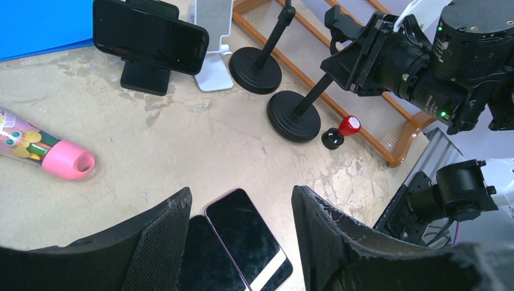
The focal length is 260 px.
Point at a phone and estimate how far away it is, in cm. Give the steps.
Pixel: (151, 36)
Endpoints: (141, 61), (153, 14)
Span in pixels = √((153 - 141)² + (61 - 14)²) = 49 px
Actual span ≈ 6.9 cm
Distance = focal length · actual span / span in pixels = 260 · 6.9 / 49 = 36.6 cm
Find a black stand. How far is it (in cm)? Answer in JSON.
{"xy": [144, 78], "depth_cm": 41.5}
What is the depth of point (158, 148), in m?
0.383
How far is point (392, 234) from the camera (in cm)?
47.8
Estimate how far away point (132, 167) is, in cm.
35.6
